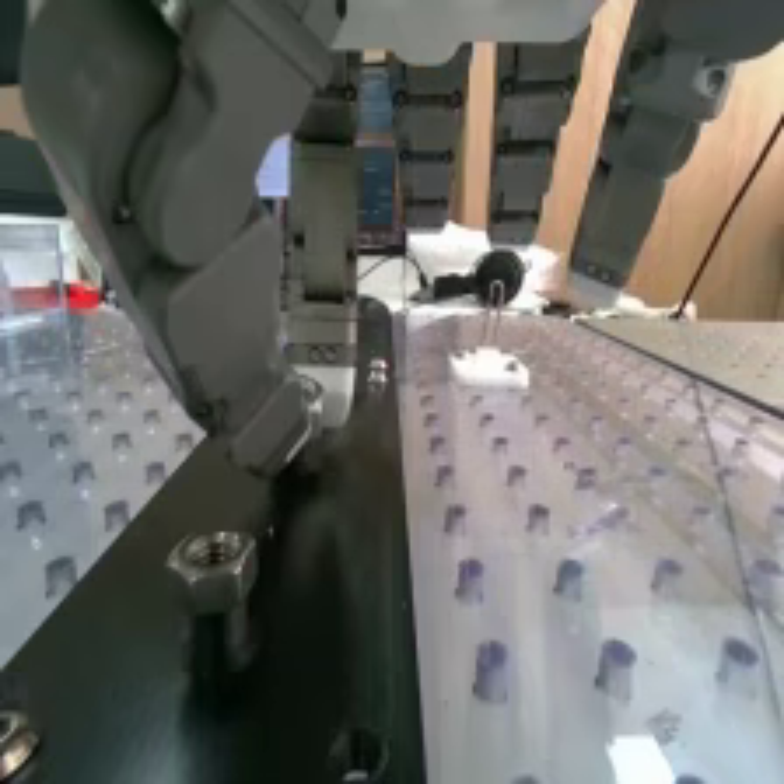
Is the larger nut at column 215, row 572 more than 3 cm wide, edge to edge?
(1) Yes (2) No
(2)
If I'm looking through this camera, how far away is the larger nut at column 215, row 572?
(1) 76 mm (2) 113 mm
(1)
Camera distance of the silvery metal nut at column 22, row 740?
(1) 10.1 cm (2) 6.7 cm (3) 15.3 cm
(2)
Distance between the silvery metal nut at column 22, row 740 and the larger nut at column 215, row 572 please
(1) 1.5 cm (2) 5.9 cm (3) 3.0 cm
(3)
